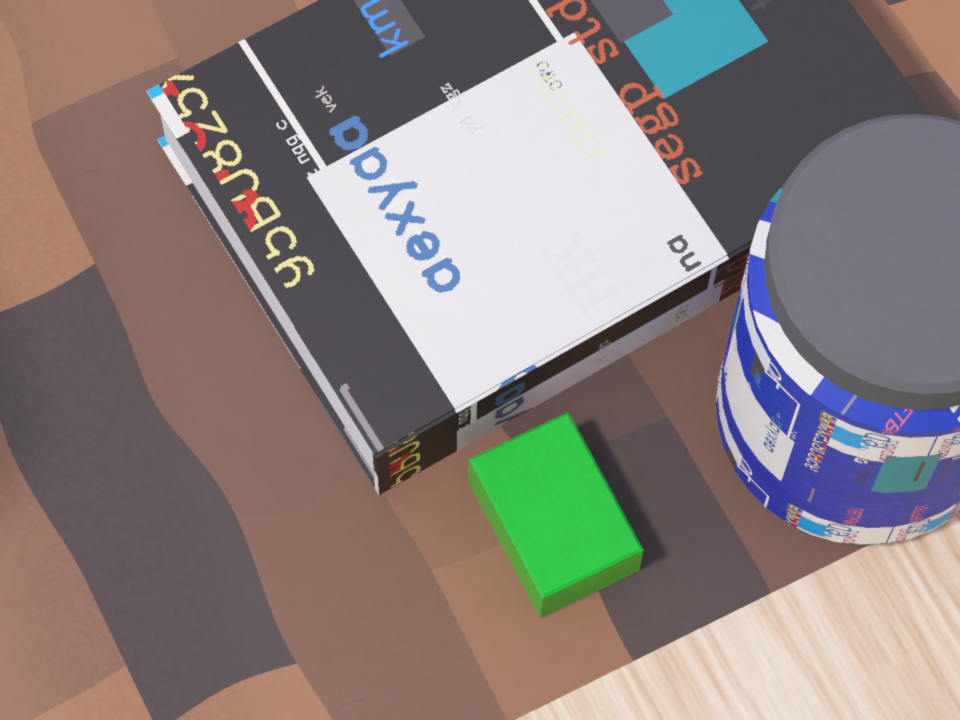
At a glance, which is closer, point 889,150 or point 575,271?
point 889,150

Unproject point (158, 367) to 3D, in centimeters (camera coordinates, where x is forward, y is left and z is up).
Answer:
(79.0, 8.9, -0.2)

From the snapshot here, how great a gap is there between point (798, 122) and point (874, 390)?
0.134m

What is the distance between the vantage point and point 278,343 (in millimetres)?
793

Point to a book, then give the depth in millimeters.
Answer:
(503,186), 775 millimeters

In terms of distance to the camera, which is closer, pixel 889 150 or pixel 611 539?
pixel 889 150

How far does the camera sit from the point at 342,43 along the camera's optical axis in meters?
0.790

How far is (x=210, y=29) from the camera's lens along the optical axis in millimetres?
828

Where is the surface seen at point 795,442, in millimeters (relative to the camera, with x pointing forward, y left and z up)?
(717, -80, -21)

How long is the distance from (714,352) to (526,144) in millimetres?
79

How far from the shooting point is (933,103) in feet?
2.694

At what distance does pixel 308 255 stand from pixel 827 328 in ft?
0.534

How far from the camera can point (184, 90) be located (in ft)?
2.575

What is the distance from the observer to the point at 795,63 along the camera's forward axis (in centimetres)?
79.0

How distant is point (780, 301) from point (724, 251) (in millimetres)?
95

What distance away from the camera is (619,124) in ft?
2.567

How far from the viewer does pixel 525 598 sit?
0.767 metres
